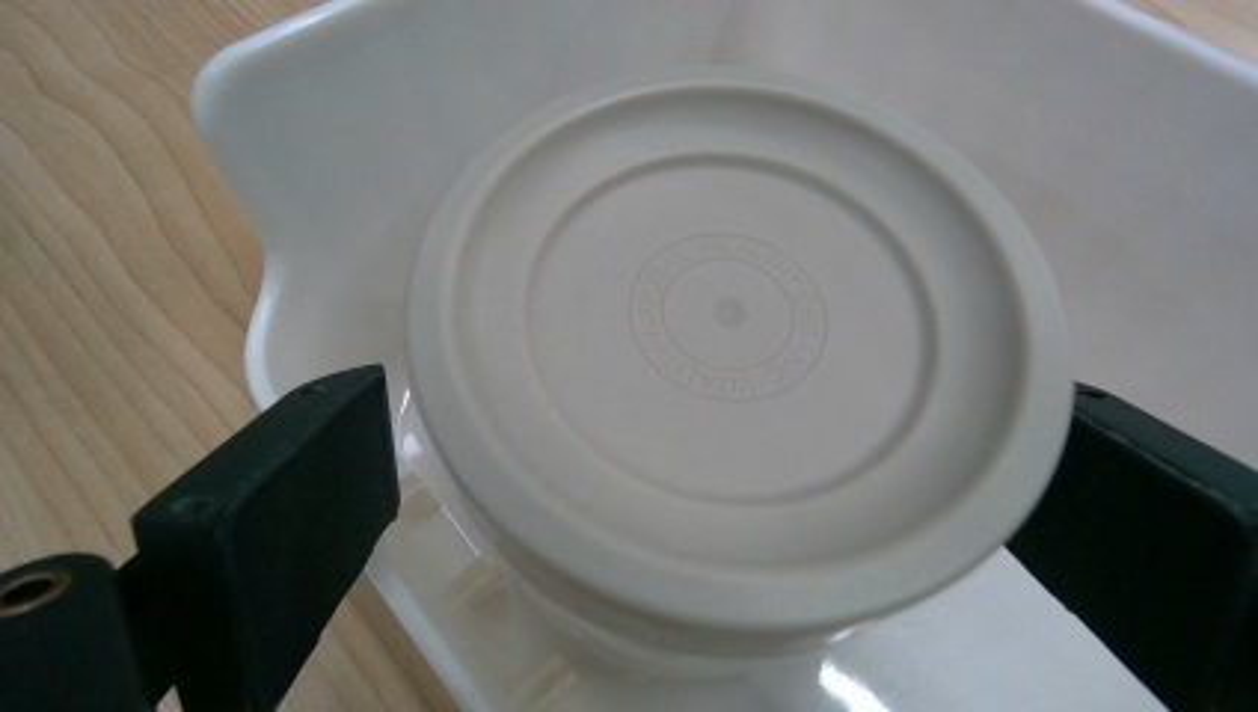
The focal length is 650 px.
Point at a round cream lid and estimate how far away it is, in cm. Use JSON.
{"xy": [740, 363], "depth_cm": 8.0}
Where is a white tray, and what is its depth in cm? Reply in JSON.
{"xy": [1099, 111], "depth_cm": 11.6}
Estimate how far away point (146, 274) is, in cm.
18.9
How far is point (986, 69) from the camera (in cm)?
12.7
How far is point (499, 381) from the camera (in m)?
0.074
